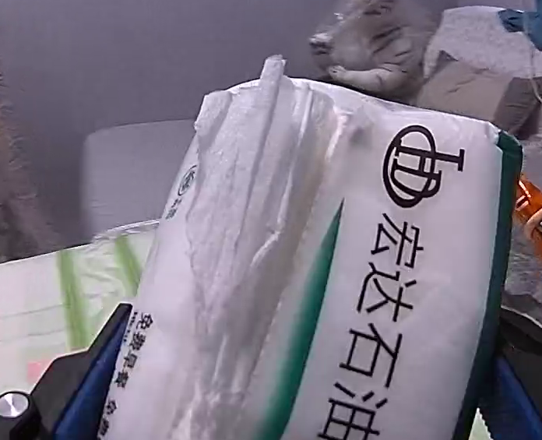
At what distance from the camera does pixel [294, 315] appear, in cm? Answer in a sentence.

The distance between the lens and pixel [294, 315] is 8 cm.

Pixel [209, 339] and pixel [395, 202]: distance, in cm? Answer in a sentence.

The 3D distance between pixel [209, 339] and pixel [395, 202] comes to 4 cm.

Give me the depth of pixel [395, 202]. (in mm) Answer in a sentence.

From the viewpoint of this photo, pixel [395, 202] is 86 mm away.

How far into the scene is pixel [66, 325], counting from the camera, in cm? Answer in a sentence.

Along the camera's viewing axis, pixel [66, 325] is 49 cm out.

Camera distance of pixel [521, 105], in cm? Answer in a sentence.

Pixel [521, 105] sits 153 cm from the camera.

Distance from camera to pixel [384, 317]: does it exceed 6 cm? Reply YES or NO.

YES

